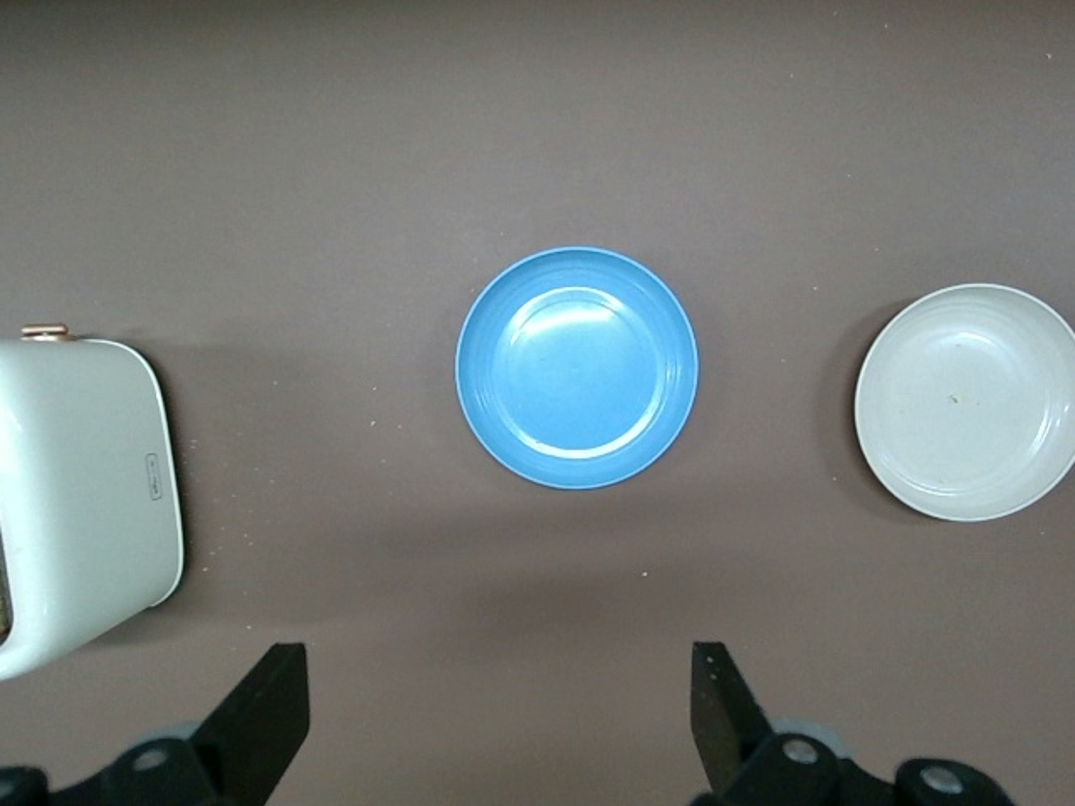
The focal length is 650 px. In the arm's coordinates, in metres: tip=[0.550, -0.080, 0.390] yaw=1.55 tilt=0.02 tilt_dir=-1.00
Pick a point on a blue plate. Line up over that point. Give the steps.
Blue plate: at (576, 360)
Going straight down, the gripper lands at: (538, 438)
Error right in the image ≈ 0.033 m
Error up in the image ≈ 0.065 m
Image right, in the arm's axes = (cos(yaw), sin(yaw)) = (cos(1.55), sin(1.55)) = (0.021, 1.000)
Image up, in the arm's axes = (-sin(yaw), cos(yaw)) = (-1.000, 0.021)
Move = error right · image right + error up · image up = 0.033 · (0.021, 1.000) + 0.065 · (-1.000, 0.021) = (-0.064, 0.034) m
Goal = tip + move = (0.550, -0.080) + (-0.064, 0.034) = (0.486, -0.046) m
Distance to move = √((-0.064)² + 0.034²) = 0.072 m
Already lined up (within 0.02 m)? 0.072 ≥ 0.02, so no
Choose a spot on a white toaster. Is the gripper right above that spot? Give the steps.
White toaster: at (91, 529)
Going straight down, the gripper lands at: (538, 438)
Error right in the image ≈ -0.307 m
Error up in the image ≈ -0.042 m
Image right, in the arm's axes = (cos(yaw), sin(yaw)) = (cos(1.55), sin(1.55)) = (0.021, 1.000)
Image up, in the arm's axes = (-sin(yaw), cos(yaw)) = (-1.000, 0.021)
Move = error right · image right + error up · image up = -0.307 · (0.021, 1.000) + (-0.042) · (-1.000, 0.021) = (0.036, -0.308) m
Goal = tip + move = (0.550, -0.080) + (0.036, -0.308) = (0.586, -0.388) m
Distance to move = √(0.036² + (-0.308)²) = 0.310 m
Lined up (within 0.02 m)? 0.310 ≥ 0.02, so no
